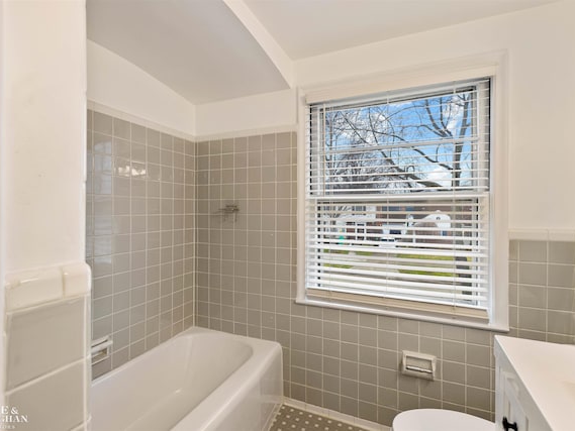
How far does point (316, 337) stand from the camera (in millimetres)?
1818

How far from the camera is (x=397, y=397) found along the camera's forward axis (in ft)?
5.32

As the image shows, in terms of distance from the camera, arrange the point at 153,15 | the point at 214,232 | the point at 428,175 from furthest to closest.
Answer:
the point at 214,232 → the point at 428,175 → the point at 153,15

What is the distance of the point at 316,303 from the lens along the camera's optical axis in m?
1.82

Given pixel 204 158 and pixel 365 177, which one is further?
pixel 204 158

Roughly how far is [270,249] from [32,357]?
63.2 inches

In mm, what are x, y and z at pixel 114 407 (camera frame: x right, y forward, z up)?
(-986, 1550, -1095)

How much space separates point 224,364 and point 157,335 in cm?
52

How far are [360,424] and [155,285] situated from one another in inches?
63.5

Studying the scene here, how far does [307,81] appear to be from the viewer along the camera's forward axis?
72.7 inches

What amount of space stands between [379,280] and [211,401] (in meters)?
1.14

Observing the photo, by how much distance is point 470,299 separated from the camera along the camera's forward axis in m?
1.52

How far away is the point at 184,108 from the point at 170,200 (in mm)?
742

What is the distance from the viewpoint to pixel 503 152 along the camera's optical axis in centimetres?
143

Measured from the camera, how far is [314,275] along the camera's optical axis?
187 cm

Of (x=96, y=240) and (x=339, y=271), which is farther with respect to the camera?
(x=339, y=271)

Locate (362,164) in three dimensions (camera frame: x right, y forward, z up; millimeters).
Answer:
(493, 1782, 340)

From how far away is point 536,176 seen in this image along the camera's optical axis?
4.51ft

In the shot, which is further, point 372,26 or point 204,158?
point 204,158

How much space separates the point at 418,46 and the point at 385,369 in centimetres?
194

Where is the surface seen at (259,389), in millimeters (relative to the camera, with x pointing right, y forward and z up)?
(-163, 1554, -997)

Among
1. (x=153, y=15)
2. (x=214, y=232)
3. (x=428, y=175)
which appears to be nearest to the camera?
(x=153, y=15)

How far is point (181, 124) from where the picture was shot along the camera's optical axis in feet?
6.88
